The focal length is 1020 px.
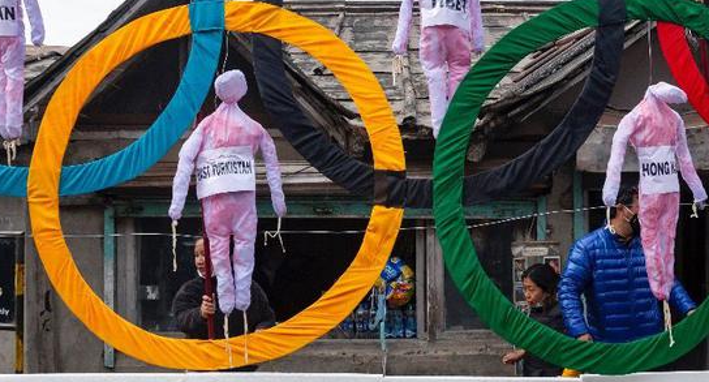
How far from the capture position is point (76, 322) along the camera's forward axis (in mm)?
8001

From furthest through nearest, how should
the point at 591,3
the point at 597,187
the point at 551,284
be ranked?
1. the point at 597,187
2. the point at 551,284
3. the point at 591,3

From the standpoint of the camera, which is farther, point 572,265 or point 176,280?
point 176,280

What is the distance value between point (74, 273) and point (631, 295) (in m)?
3.22

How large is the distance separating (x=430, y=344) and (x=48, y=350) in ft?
9.58

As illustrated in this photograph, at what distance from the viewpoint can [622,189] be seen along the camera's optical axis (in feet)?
19.6

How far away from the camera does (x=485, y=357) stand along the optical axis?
7840mm

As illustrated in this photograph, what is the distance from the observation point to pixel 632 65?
795 cm

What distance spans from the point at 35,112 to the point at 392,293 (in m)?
2.94

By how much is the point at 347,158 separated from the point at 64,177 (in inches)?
59.6

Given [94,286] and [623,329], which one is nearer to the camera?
[623,329]

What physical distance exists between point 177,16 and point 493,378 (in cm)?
259

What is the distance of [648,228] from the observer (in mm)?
5346

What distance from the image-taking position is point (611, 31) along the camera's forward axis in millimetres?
5235

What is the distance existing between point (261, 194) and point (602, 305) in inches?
113

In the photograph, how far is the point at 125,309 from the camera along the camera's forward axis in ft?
26.4

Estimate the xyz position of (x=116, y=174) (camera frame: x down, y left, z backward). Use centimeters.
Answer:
(-9, 126, -552)

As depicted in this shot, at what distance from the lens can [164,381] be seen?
5.70 metres

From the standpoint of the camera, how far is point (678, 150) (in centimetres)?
540

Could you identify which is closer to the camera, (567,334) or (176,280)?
(567,334)

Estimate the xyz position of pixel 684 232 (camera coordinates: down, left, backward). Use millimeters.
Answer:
(398, -3133, -9462)

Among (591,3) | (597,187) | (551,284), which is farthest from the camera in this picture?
(597,187)

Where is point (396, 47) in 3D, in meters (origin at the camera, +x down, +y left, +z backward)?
(-0.76, -0.22, -5.35)
